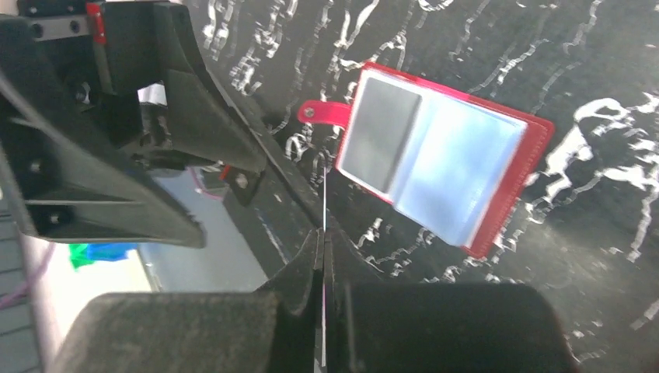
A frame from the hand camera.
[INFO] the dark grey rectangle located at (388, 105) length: 8.4 centimetres.
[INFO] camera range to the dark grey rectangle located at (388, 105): 27.4 centimetres.
